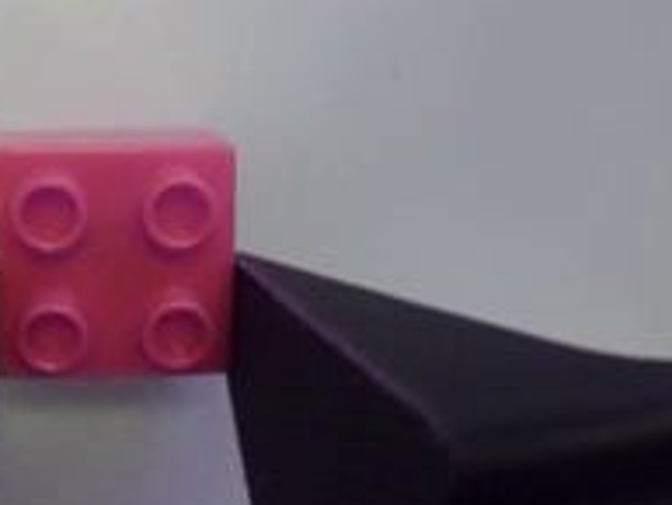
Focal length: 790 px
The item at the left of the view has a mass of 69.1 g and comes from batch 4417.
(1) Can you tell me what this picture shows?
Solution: It shows a pinkish-red toy building brick beside a dark gripper finger against a pale background.
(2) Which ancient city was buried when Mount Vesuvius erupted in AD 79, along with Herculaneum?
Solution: Pompeii
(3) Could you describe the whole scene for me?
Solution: A pinkish-red toy brick with four studs sits at the left edge of the view. A black, angular gripper finger reaches in from the lower right and its tip meets the brick's side. The background is a plain, pale grey surface.
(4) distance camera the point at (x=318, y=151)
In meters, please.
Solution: about 0.127 m
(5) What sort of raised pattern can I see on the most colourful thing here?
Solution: Four round, hollow studs in a two-by-two grid
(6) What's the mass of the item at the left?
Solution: 69.1 g
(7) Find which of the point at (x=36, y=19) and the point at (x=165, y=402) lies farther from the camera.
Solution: the point at (x=165, y=402)
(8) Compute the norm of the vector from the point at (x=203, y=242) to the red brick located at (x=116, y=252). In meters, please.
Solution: about 0.011 m
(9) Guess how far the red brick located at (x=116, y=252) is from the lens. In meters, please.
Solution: about 0.097 m
